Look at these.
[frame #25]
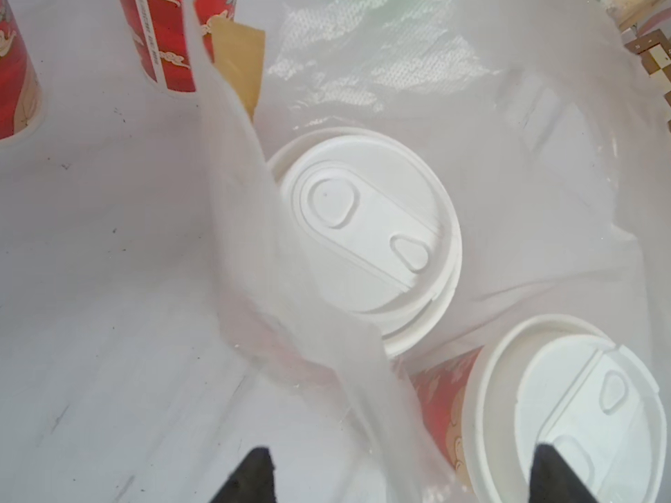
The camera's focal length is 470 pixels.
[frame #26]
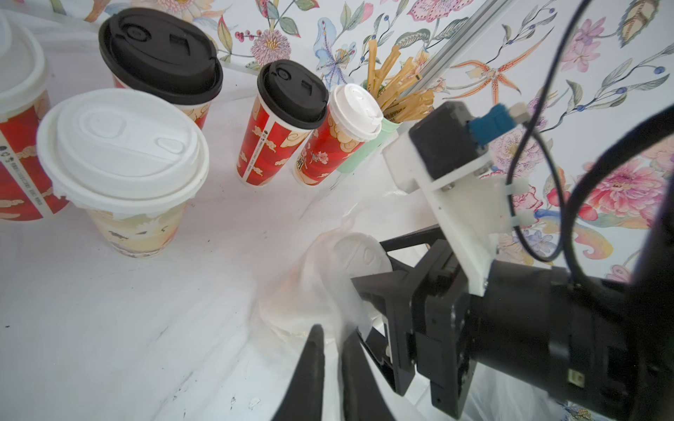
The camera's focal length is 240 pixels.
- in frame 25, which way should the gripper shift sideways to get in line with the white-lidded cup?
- right
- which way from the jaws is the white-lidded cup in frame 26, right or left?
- left
